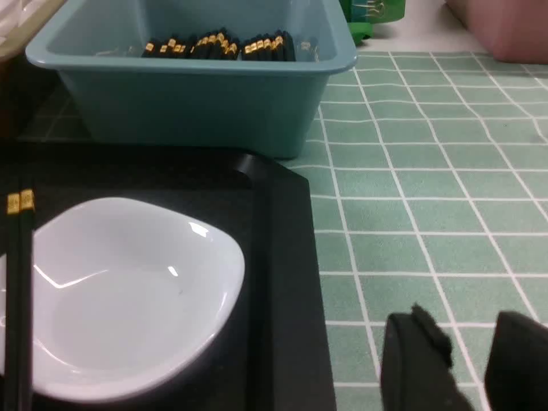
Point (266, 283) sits 11 in from the camera.
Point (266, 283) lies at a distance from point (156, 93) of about 7 in.
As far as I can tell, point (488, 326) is 11 in from the camera.
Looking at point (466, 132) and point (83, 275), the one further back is point (466, 132).
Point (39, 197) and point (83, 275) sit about 4 in from each other.
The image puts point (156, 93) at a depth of 14 in.
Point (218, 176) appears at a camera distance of 15 in.
